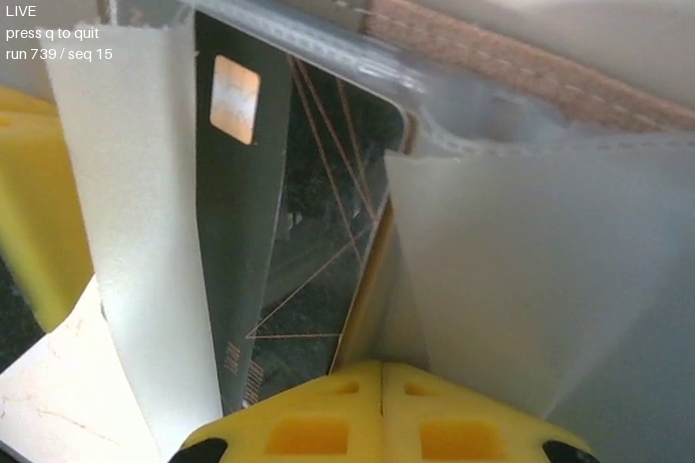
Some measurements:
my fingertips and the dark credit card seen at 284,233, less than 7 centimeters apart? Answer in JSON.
{"estimate": true}
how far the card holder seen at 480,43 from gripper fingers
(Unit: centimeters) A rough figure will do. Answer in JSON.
{"estimate_cm": 6}
